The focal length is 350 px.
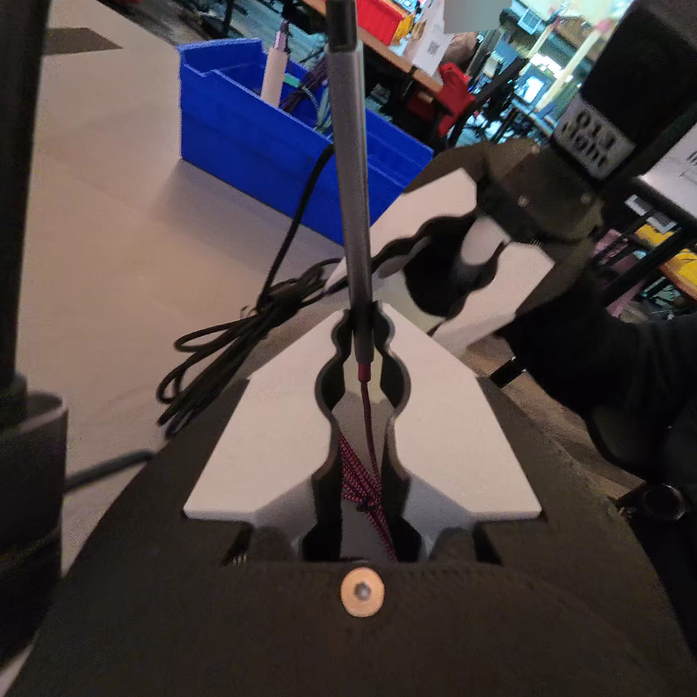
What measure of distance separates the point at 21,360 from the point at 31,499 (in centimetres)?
18.5

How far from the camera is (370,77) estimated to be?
5.622 feet

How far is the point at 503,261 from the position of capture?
0.178 meters

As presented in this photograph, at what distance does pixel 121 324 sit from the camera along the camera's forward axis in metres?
0.251

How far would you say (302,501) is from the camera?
68mm

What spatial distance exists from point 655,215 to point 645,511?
2.040 m

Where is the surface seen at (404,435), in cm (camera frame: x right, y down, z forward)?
(1.3, 1.9, 7.7)

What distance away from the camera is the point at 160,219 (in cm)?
33.2

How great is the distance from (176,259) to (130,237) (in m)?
0.038

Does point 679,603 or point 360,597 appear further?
point 679,603

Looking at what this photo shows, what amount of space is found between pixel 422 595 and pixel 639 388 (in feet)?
1.382

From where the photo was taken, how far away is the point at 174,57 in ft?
1.893

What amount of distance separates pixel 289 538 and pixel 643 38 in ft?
0.690

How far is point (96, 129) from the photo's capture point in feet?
1.221

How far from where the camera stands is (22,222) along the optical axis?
61 mm

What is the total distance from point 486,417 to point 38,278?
0.295 meters

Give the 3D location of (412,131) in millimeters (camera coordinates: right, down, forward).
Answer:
(402, -1333, 2167)

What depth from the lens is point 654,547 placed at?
0.853 ft

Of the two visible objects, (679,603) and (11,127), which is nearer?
(11,127)

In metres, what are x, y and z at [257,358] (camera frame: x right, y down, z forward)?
(-0.070, 0.008, 0.282)
